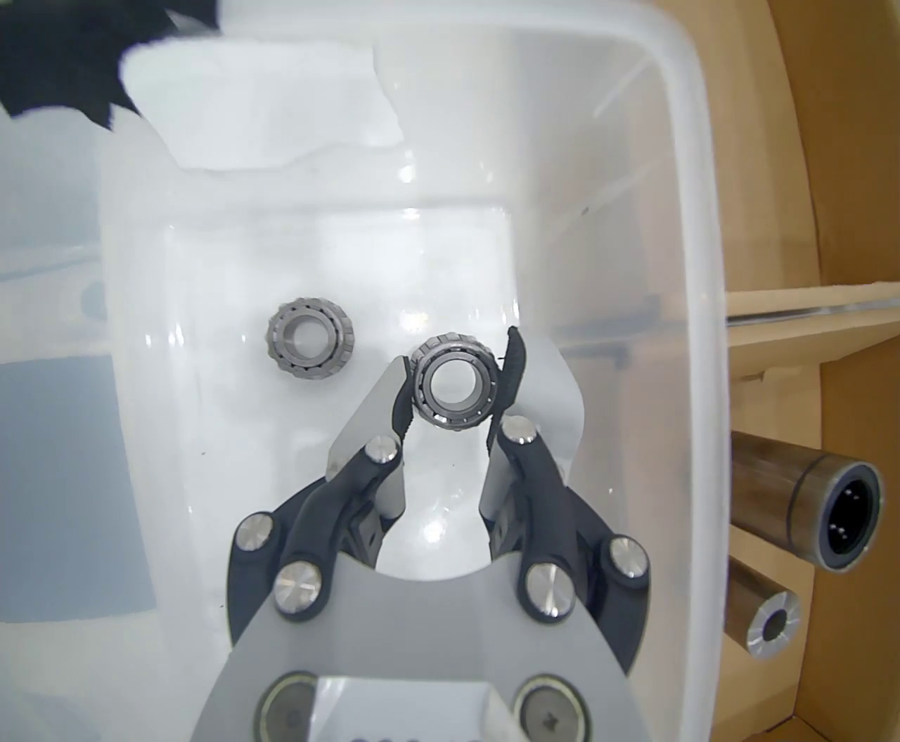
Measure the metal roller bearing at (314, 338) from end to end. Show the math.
Physical size: about 3.7 cm
Edge pixels: (266, 338), (354, 338)
Size in pixels = 354 - 266 = 88 px
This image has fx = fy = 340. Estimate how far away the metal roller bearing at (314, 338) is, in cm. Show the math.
Depth = focal length * physical size / size in pixels = 340 * 3.7 / 88 = 14.3 cm
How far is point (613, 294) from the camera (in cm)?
11.2
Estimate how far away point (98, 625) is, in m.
0.153
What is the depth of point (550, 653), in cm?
5.0
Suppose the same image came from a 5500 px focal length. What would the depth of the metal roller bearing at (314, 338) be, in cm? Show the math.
Depth = focal length * physical size / size in pixels = 5500 * 3.7 / 88 = 231.2 cm
